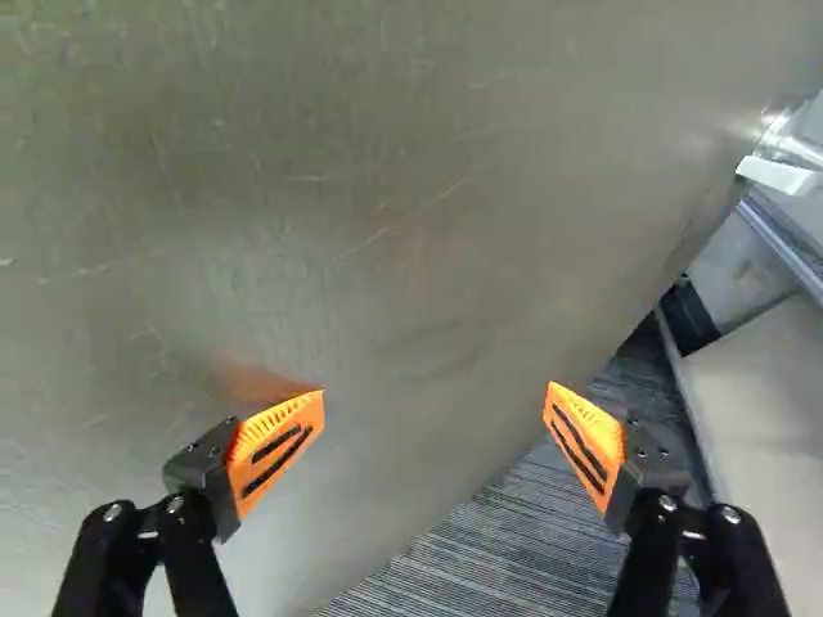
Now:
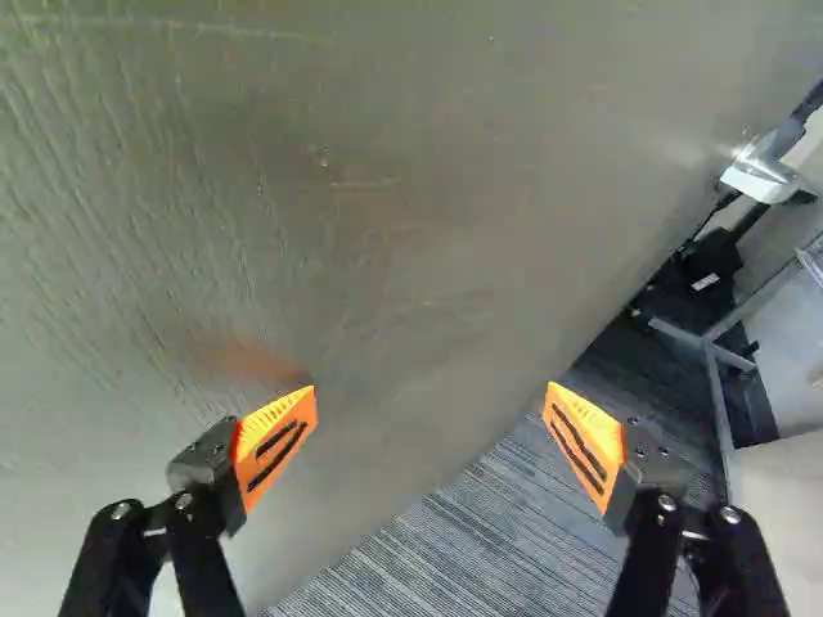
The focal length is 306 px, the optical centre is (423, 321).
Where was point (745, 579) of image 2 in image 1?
on the gripper
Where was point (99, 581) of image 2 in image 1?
on the gripper
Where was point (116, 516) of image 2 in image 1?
on the gripper
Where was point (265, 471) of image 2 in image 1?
on the gripper
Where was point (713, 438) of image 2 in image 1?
[663, 353]
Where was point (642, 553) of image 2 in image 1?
on the gripper
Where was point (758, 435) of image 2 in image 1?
[702, 340]
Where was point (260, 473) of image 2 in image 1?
on the gripper
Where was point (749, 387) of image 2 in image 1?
[686, 300]
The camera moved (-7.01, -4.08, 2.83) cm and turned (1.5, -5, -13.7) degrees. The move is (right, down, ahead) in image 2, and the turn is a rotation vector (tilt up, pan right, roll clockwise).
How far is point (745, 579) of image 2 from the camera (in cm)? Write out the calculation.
Same point in image 1: it moves with the camera, so can't triangulate
Depth by eye ≈ 7.8 cm
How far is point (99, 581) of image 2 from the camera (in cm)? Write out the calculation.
Same point in image 1: it moves with the camera, so can't triangulate
Depth by eye ≈ 7.8 cm
